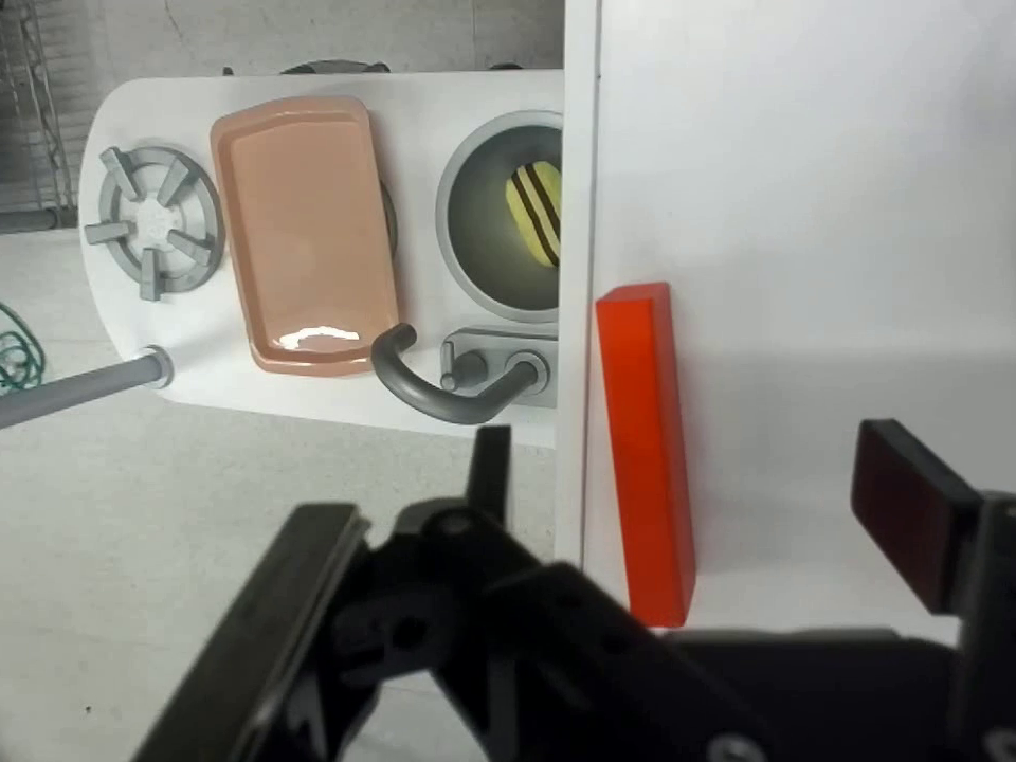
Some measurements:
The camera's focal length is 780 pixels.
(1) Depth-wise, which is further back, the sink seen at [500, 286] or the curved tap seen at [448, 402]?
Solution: The sink.
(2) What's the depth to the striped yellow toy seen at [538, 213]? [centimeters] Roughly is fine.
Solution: 64 centimeters.
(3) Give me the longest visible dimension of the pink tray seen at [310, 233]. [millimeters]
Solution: 234 millimeters.
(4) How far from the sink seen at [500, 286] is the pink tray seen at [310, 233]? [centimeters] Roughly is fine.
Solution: 17 centimeters.
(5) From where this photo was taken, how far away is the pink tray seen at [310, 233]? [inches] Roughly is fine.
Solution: 26 inches.
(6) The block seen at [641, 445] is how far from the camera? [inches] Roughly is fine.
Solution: 8 inches.
